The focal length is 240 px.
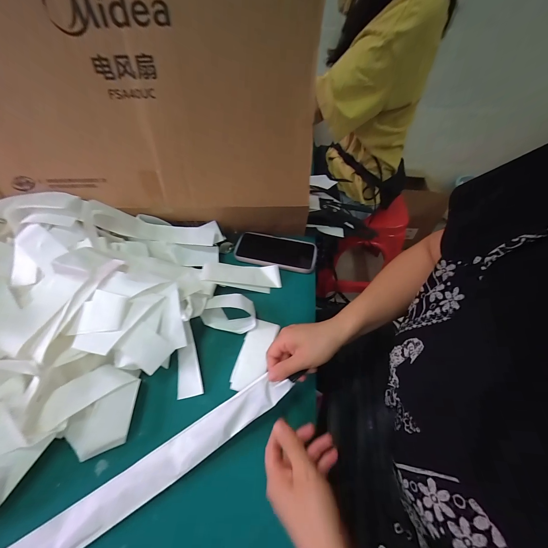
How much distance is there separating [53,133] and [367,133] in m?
0.718

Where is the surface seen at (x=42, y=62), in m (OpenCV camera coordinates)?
(-0.340, -0.311, 0.356)

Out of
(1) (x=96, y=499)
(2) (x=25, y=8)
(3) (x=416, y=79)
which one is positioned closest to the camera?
(1) (x=96, y=499)

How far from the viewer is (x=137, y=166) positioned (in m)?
0.450

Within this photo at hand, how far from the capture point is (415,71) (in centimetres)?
56.7

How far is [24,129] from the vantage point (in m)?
0.403

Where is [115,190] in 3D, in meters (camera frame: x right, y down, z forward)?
(-0.301, -0.160, 0.462)

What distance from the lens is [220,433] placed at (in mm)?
307

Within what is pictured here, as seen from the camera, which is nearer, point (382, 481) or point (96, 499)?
point (96, 499)

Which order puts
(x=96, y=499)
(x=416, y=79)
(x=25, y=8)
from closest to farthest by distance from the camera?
(x=96, y=499) → (x=25, y=8) → (x=416, y=79)

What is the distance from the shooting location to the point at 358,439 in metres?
0.392

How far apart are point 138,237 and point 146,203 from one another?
0.069 metres

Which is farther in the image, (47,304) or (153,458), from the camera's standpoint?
(47,304)

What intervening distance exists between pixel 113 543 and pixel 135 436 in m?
0.099

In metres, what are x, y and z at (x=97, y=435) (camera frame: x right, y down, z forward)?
(-0.223, 0.204, 0.306)

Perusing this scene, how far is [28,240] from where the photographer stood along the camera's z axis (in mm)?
398

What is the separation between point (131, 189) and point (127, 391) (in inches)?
14.04

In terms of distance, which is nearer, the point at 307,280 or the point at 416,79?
the point at 307,280

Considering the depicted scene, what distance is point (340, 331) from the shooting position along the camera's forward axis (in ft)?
1.050

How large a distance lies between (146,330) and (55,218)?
0.901ft

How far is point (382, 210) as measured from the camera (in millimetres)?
948

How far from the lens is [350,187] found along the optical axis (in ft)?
2.795

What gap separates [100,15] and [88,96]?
0.105 m
